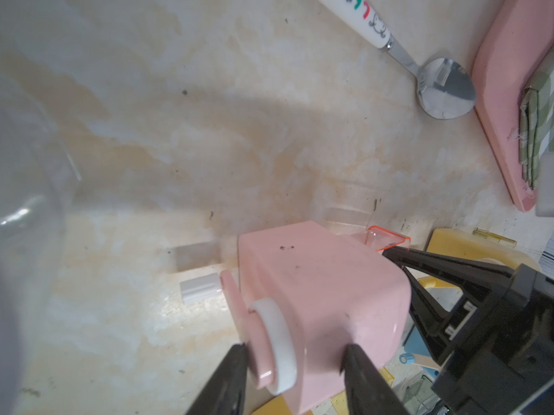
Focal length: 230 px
What is the depth value of the spot at pixel [474, 348]?
(A) 12.5cm
(B) 5.9cm
(C) 26.5cm
A

What depth does the camera see the spoon seen at [444, 90] at?
(A) 1.7cm
(B) 16.9cm
(C) 3.7cm
(D) 7.9cm
B

Compare the depth of the spot at pixel [292, 222] and the spot at pixel [38, 99]; which is closer to the camera?
(A) the spot at pixel [292, 222]
(B) the spot at pixel [38, 99]
B

